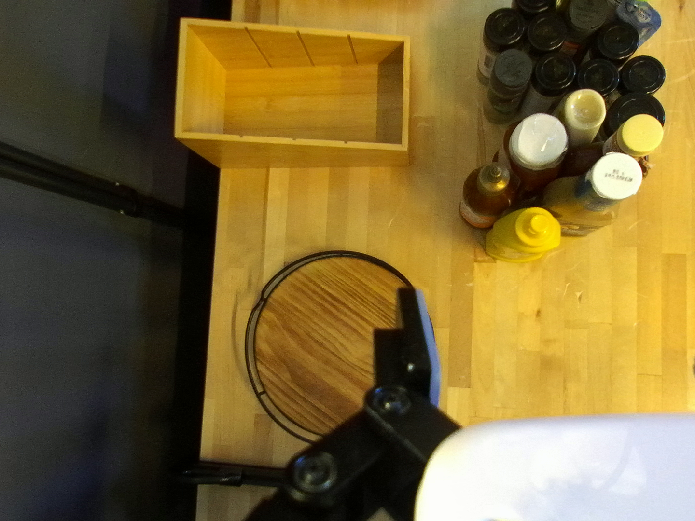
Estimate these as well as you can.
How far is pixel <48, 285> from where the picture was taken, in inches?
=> I'd estimate 24.7 inches.
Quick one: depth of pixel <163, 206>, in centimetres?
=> I'd say 85.6 centimetres.
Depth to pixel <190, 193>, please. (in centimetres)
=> About 96.1 centimetres from the camera.
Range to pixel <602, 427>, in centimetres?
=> 7.8 centimetres or so.
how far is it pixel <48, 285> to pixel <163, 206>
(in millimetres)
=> They're about 265 millimetres apart.
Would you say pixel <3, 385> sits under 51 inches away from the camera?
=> yes
